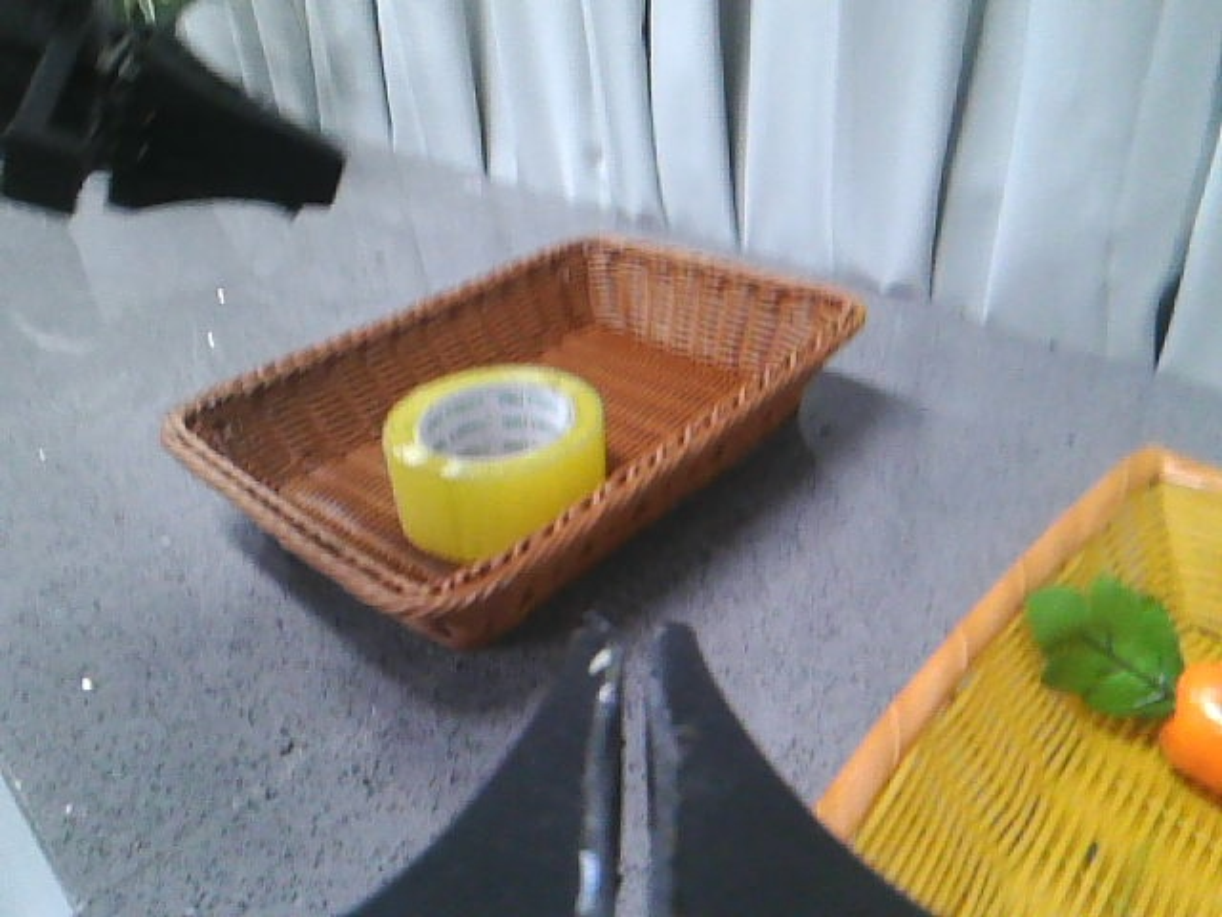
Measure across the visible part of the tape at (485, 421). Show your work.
True span ≈ 10.4 cm
Opposite edges: (393, 482), (603, 436)
Apparent span = √((603 − 393)² + (482 − 436)²) = 215 px
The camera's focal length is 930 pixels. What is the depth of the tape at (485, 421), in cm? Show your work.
Distance from the camera = focal length × true span / apparent span = 930 × 10.4 / 215 = 45.0 cm
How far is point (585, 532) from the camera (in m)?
0.390
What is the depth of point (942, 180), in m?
0.665
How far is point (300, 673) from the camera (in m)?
0.417
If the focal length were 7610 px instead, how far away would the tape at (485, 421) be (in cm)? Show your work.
Distance from the camera = focal length × true span / apparent span = 7610 × 10.4 / 215 = 368.1 cm
